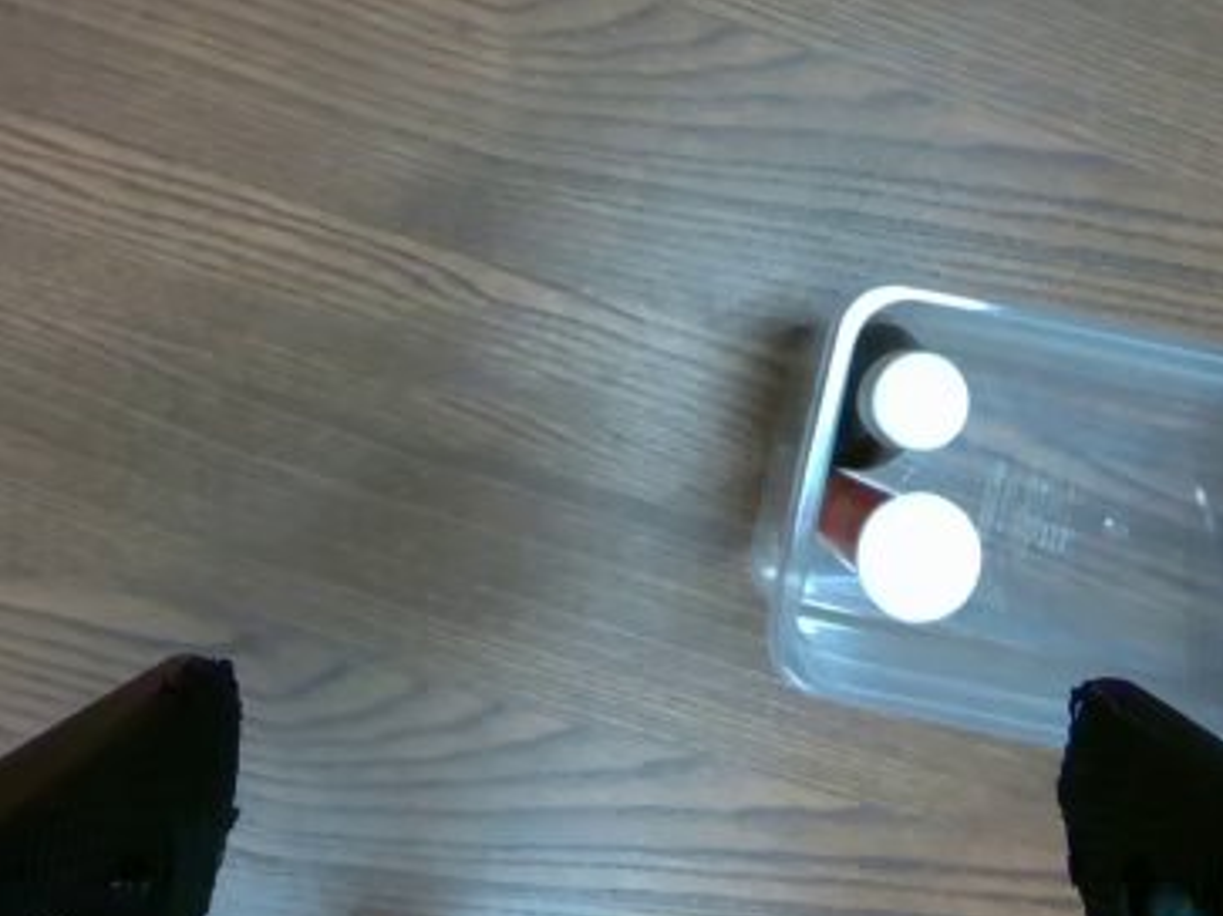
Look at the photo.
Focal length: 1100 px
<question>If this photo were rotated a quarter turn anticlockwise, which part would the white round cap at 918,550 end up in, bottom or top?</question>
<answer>top</answer>
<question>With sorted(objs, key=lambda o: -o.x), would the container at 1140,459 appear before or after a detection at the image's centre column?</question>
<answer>before</answer>
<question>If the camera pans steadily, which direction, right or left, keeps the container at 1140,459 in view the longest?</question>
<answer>right</answer>
